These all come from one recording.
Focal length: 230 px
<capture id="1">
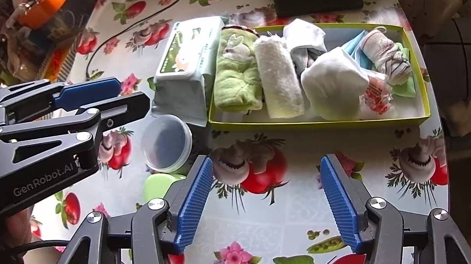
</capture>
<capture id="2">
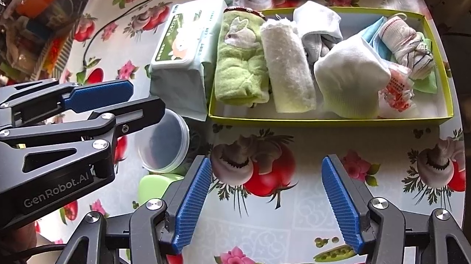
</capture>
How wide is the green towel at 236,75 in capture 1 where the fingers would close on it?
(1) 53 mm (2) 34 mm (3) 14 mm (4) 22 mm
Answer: (1)
